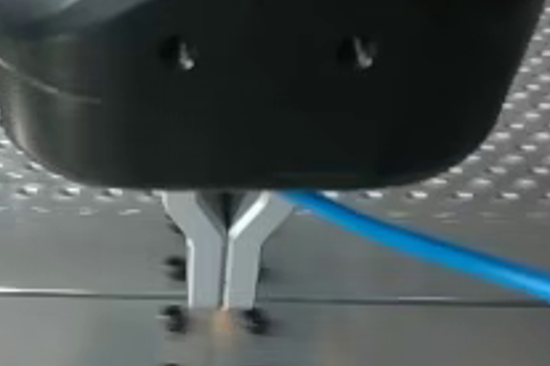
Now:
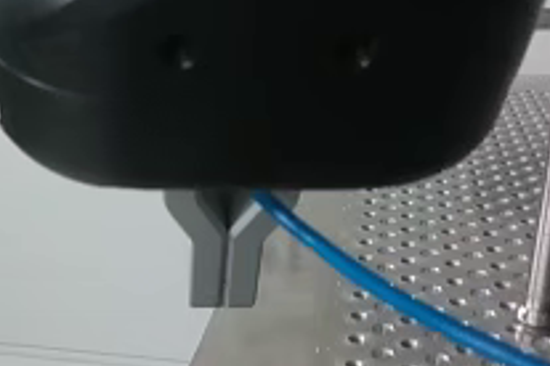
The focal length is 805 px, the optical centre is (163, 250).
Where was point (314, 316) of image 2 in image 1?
out of view
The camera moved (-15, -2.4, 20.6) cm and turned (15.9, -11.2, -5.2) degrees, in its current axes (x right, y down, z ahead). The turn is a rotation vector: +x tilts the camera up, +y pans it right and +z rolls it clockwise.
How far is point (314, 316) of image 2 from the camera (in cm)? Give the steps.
Same point in image 1: out of view, so can't triangulate
Depth ~ 34.4 cm
